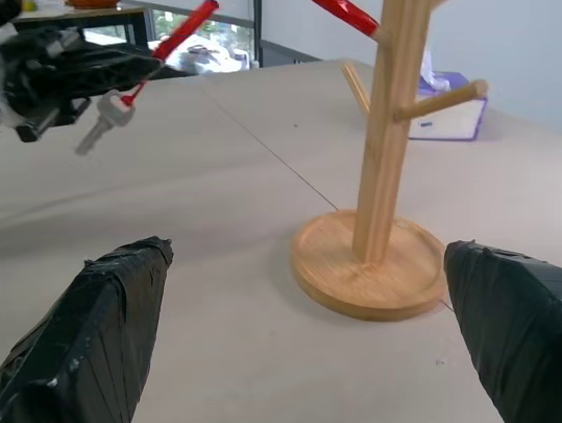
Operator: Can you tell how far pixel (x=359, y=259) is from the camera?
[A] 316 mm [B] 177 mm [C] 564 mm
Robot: A
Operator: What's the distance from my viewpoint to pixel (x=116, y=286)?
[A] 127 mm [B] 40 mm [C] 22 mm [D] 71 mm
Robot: D
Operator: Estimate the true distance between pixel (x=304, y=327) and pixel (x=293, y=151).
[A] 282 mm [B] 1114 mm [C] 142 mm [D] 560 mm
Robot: A
